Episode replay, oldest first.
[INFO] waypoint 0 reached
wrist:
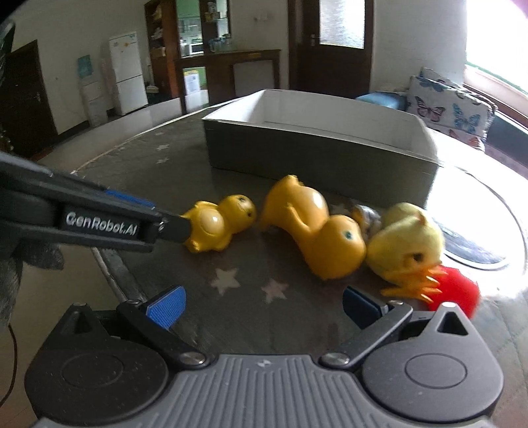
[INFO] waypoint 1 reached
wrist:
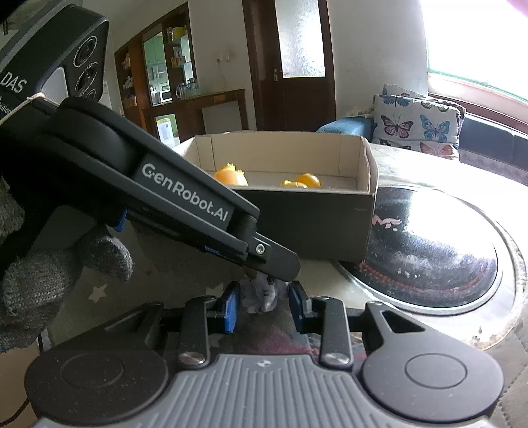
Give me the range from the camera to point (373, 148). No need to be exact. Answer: 49 cm.
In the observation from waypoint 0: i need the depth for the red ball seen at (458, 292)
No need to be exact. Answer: 14 cm.
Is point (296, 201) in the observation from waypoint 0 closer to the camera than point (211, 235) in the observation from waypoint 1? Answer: No.
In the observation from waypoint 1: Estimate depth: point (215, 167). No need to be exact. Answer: 41 cm.
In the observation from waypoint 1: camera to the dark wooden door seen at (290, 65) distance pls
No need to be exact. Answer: 213 cm.
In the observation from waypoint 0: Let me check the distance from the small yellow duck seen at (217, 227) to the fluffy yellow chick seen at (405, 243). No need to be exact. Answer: 15 cm.
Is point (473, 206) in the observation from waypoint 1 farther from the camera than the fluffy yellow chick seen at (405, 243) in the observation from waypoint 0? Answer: Yes.
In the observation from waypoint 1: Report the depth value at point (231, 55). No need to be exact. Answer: 209 cm.
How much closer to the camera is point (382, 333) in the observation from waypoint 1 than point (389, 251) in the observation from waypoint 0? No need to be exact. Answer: 10 cm.
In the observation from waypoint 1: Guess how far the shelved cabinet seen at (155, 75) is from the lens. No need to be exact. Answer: 341 cm.
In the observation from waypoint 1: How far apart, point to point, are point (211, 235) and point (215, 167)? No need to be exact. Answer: 36 cm.
